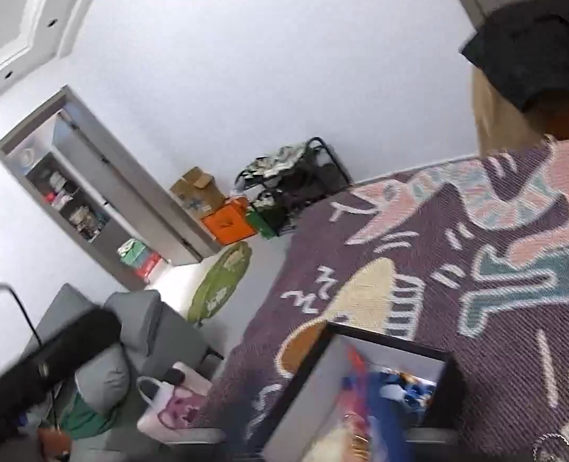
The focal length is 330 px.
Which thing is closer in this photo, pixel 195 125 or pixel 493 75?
pixel 493 75

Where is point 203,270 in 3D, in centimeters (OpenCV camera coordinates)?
(-71.2, 32.9, 277.5)

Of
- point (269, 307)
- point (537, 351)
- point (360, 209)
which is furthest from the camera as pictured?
point (360, 209)

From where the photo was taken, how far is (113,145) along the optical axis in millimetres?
2400

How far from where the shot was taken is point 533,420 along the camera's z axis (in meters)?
0.131

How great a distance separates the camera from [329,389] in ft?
0.757

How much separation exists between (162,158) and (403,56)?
1.971 metres

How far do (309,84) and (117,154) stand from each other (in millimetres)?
1721

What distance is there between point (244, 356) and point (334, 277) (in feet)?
0.449

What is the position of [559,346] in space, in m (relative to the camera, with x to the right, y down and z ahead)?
(0.189, 0.069, 0.153)

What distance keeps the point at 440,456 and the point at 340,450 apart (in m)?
0.160

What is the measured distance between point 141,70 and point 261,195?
127.9 cm

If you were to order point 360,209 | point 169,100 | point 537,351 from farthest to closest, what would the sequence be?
1. point 169,100
2. point 360,209
3. point 537,351

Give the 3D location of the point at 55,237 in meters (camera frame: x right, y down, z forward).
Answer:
(-1.596, -0.037, 1.866)

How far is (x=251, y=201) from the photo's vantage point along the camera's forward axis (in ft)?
7.281

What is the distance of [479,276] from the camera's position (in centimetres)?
24.5

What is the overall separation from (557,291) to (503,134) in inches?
13.88

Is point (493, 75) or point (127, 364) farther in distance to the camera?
point (127, 364)

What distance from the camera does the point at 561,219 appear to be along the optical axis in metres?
0.223

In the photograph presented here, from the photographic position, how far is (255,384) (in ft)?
1.011

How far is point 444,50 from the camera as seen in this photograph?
1187 mm

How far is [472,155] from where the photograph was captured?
1.483 meters

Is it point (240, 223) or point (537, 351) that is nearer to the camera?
point (537, 351)
